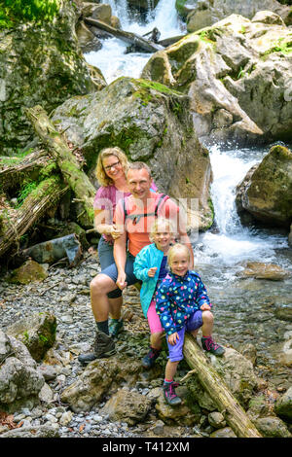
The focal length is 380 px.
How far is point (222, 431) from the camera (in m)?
2.992
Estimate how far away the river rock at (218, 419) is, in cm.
305.1
